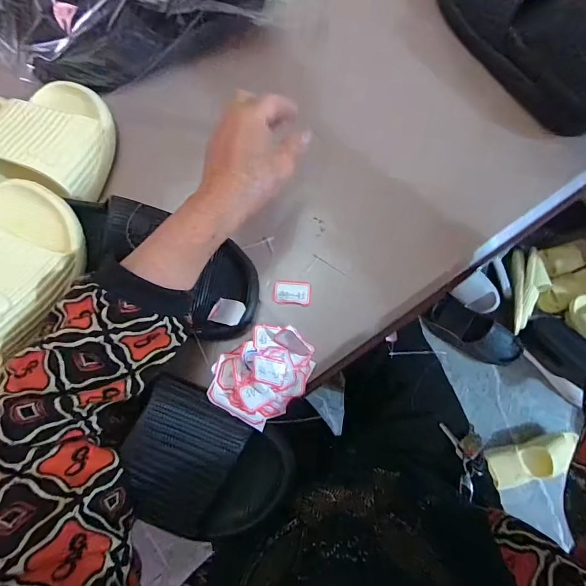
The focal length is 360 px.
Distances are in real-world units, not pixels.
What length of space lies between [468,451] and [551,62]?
0.509m

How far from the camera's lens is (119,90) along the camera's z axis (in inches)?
16.25

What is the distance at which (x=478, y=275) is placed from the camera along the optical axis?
3.634 ft

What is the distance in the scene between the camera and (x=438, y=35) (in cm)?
44.2

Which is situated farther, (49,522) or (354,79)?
(354,79)

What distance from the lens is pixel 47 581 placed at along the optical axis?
0.646ft

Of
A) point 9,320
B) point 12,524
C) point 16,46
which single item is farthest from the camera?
point 16,46

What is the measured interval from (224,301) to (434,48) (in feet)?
1.307

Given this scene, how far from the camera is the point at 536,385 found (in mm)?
1181

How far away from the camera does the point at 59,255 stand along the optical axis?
1.002 ft

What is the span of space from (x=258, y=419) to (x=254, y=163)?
0.213 m

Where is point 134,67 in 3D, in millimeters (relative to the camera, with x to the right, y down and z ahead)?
(-177, -253, 404)

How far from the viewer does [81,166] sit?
1.197 ft

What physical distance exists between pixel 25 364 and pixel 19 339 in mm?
34

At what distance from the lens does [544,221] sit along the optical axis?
1.373 feet

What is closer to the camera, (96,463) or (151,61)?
(96,463)

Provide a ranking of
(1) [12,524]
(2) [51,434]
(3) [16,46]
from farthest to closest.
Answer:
1. (3) [16,46]
2. (2) [51,434]
3. (1) [12,524]

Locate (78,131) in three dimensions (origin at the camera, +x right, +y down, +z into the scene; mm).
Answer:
(-222, -167, 373)

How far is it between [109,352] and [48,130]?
0.847 feet

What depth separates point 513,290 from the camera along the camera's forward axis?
1.144 metres

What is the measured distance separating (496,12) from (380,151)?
187mm

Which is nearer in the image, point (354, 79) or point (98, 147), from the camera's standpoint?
point (98, 147)

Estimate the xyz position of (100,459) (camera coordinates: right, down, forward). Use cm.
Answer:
(-13.4, 11.6, 25.2)
